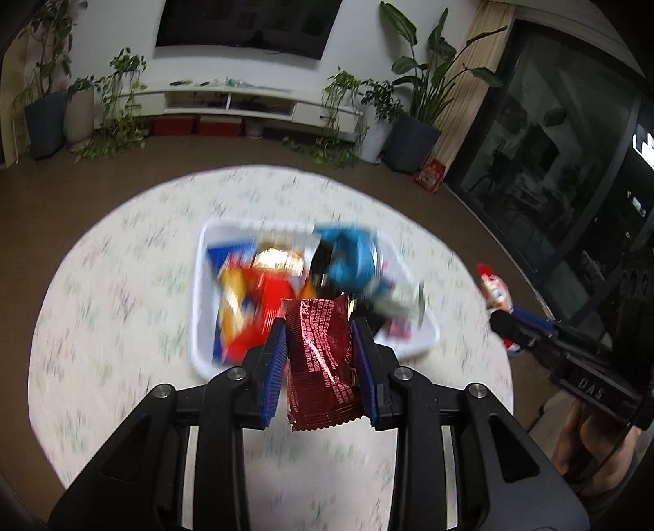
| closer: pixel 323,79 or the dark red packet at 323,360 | dark red packet at 323,360 |
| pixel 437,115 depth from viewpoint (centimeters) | 185.3 |
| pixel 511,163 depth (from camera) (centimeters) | 184.4 |
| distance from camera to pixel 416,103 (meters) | 1.783 |
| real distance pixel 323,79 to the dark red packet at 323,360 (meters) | 2.249 |
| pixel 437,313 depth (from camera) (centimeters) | 35.6 |
